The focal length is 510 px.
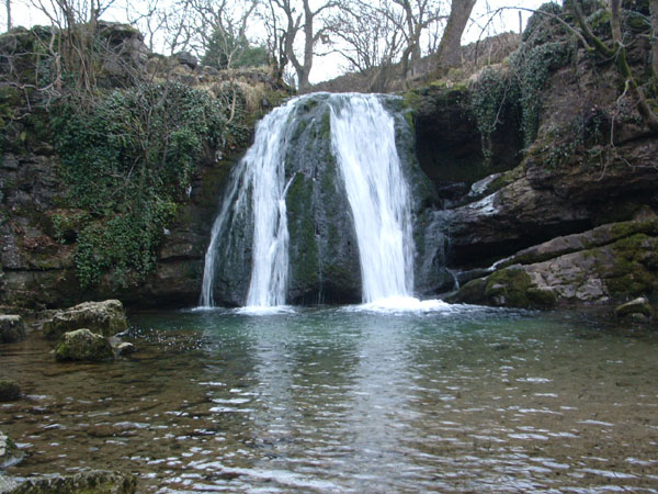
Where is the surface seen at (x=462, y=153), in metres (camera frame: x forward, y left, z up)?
(15.45, -4.06, 2.85)

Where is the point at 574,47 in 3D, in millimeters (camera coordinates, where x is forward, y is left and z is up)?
(12312, -5946, 4829)

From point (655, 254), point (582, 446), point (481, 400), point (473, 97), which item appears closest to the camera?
point (582, 446)

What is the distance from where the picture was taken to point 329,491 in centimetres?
269

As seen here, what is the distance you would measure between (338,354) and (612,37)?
395 inches

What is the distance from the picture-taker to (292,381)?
16.5ft

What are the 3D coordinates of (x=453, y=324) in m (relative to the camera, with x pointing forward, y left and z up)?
(8.36, -2.05, -1.27)

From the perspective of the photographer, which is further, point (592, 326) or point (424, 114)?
point (424, 114)

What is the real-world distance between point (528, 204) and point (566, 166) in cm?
120

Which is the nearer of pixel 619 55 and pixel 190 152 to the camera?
pixel 619 55

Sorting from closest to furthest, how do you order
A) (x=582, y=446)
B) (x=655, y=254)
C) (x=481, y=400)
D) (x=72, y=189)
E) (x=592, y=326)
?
(x=582, y=446), (x=481, y=400), (x=592, y=326), (x=655, y=254), (x=72, y=189)

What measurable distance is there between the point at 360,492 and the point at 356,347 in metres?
3.98

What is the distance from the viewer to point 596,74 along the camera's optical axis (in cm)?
1180

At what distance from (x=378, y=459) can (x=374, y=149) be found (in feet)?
38.3

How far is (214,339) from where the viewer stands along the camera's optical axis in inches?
296

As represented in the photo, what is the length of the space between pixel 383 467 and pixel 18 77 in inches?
542

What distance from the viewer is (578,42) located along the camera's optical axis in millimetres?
12516

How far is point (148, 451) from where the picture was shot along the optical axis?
3250 mm

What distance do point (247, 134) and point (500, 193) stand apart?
7360 millimetres

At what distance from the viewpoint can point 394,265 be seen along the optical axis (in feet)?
41.2

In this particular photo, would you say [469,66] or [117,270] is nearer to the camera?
[117,270]

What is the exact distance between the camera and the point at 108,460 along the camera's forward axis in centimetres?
312

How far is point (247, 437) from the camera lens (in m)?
3.51
